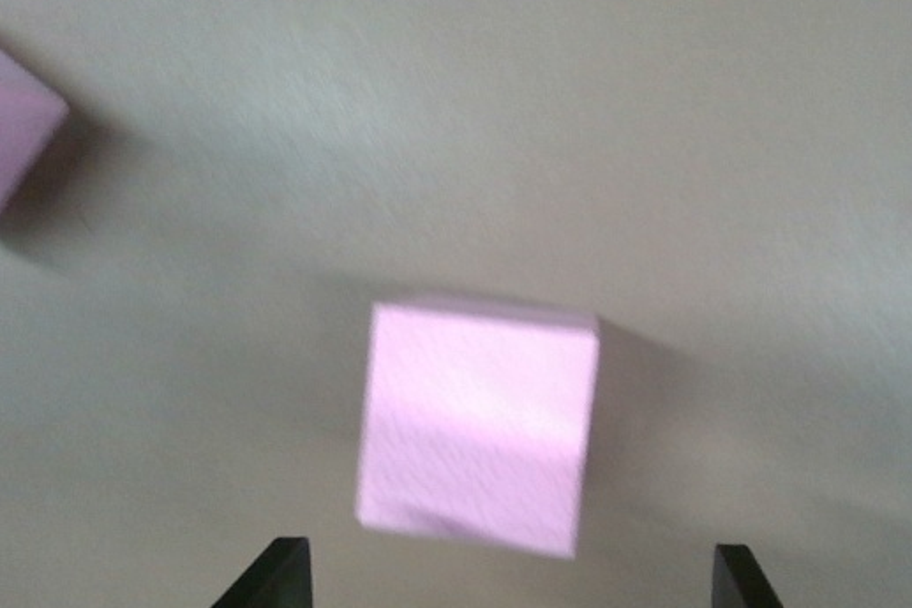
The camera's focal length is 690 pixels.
Input: If this photo were flipped upside down, would the pink block @ <477, 386> appear below the purple block @ <27, 110>?
Output: no
Input: Sliding the purple block @ <27, 110> straight sideways out of the frame, which way is the shorter trip, right or left?
Output: left
Input: Suppose a tracker confused the two and placed the pink block @ <477, 386> at the purple block @ <27, 110>'s location. In the image, is its error toward the right or left?
Output: left
